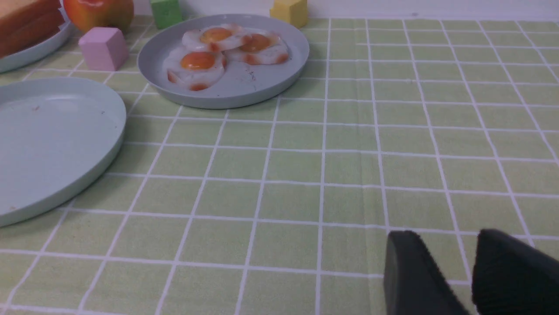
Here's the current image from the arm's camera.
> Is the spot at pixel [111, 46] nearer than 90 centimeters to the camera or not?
yep
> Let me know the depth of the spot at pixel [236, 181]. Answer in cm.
32.0 centimeters or so.
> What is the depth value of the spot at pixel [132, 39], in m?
Around 0.506 meters.
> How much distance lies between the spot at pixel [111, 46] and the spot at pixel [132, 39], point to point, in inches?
I'd say 3.0 inches.
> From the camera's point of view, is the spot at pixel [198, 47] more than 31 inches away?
nope
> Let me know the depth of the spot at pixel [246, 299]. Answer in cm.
I'd estimate 24.7 centimeters.
